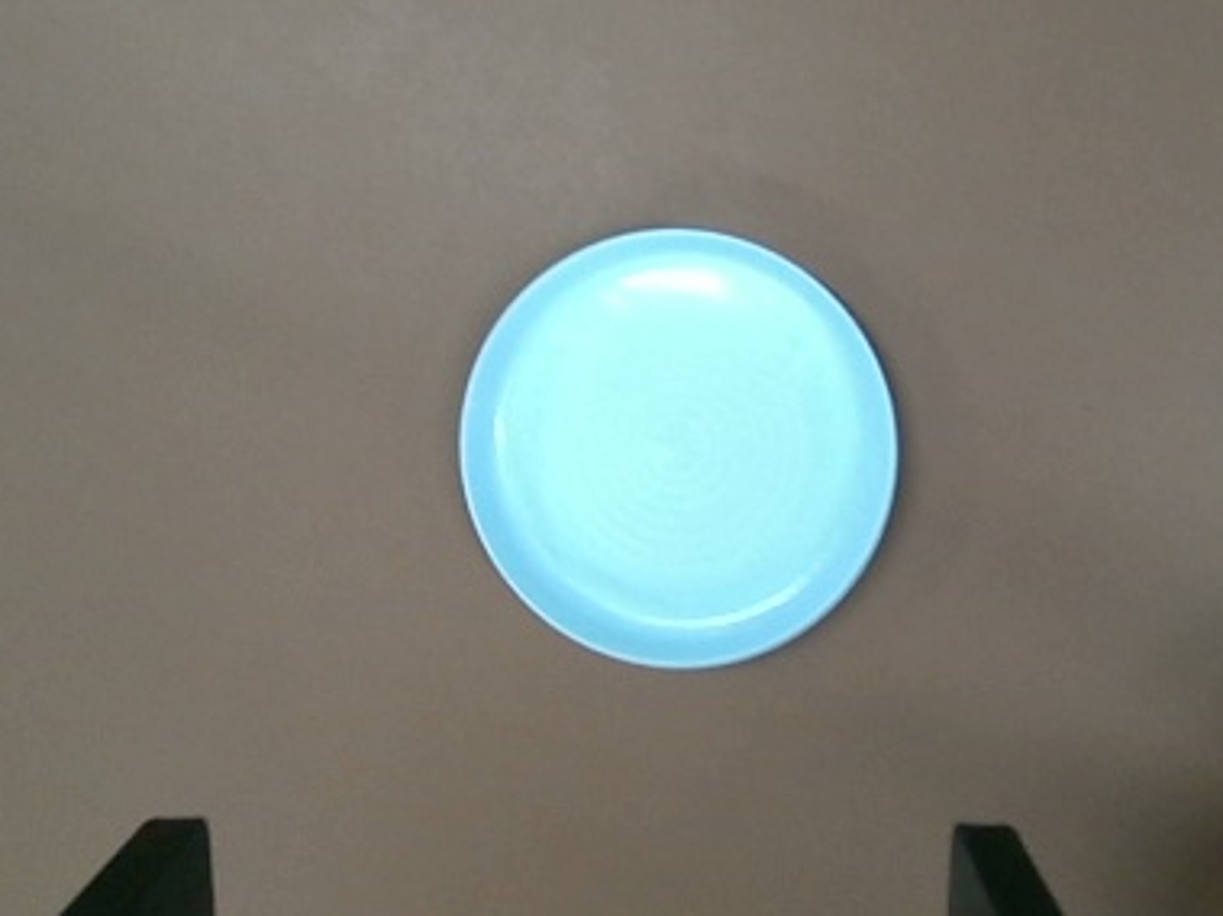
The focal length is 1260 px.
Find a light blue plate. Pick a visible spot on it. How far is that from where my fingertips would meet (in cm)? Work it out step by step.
Where the fingertips would meet: pixel (580, 892), depth: about 16.4 cm
Light blue plate: pixel (682, 437), depth: about 54.4 cm
Forward = object depth - fingertip depth = 54.4 - 16.4 = 38.0 cm
Right of the fingertips: about 2.1 cm
Down from the fingertips: about -5.5 cm
Distance = sqrt(forward^2 + right^2 + down^2) = sqrt(38.0^2 + 2.1^2 + (-5.5)^2) = 38.5 cm
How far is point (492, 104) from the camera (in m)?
0.552
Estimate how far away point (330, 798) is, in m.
0.586
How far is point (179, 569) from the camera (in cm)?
59.0
